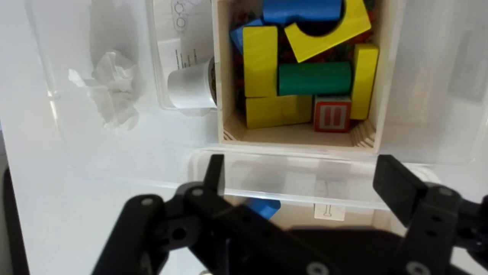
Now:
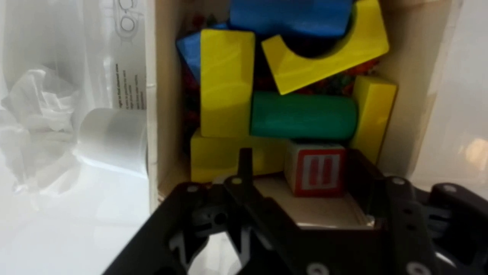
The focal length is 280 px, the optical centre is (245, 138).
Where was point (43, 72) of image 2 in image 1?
[114, 53]
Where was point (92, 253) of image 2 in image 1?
[149, 175]
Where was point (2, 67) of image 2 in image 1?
[90, 51]
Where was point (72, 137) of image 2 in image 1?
[133, 96]
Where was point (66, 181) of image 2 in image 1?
[131, 123]
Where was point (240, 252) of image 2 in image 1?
on the gripper
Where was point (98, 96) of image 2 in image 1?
[147, 68]
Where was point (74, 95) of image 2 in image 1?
[133, 67]
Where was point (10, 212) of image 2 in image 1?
[99, 147]
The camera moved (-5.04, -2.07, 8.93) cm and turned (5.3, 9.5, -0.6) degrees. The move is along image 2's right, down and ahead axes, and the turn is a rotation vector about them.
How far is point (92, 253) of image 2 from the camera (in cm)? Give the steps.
Match in image 1: (149, 175)
Lens distortion: small
Without the rotation = (149, 175) rotated by (-5.3, -9.5, 0.6) degrees = (91, 204)
Disparity in y = 204 - 253 = -49 px
Pixels from centre = 204 - 138 = 66 px
Depth = (focal length * move down - pixels from centre * move ahead) / disparity = (280 * (-2.07) - 66 * 8.93) / (-49) = (-579.6 - 589.38) / (-49) = -1168.98 / (-49) = 23.9 cm
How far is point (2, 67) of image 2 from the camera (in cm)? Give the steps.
Match in image 1: (90, 51)
Lens distortion: small
Without the rotation = (90, 51) rotated by (-5.3, -9.5, 0.6) degrees = (29, 69)
Disparity in x = 29 - 2 = 27 px
Pixels from centre = 29 - 245 = -216 px
Depth = (focal length * move right - pixels from centre * move ahead) / disparity = (280 * (-5.04) - (-216) * 8.93) / 27 = (-1411.2 - (-1928.88)) / 27 = 517.68 / 27 = 19.2 cm
